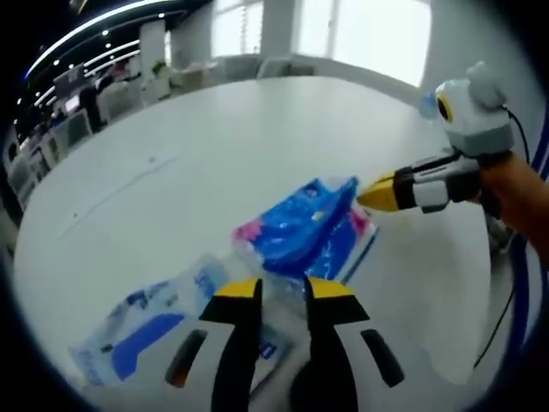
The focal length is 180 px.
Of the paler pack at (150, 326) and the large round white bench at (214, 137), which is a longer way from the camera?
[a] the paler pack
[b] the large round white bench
b
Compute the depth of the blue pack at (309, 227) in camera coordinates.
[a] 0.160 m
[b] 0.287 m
a
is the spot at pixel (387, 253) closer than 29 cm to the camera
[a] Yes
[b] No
a
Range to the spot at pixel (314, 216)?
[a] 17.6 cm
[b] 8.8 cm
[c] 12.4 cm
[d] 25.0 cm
a
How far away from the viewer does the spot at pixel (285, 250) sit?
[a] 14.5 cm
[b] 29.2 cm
a
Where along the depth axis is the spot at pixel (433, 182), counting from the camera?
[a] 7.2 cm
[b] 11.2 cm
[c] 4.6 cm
b
